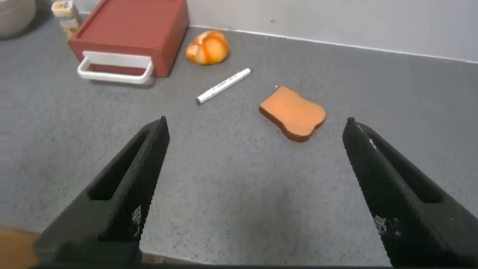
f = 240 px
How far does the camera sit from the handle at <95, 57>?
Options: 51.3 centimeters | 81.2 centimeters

51.3 centimeters

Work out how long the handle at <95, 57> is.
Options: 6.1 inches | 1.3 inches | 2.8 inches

6.1 inches

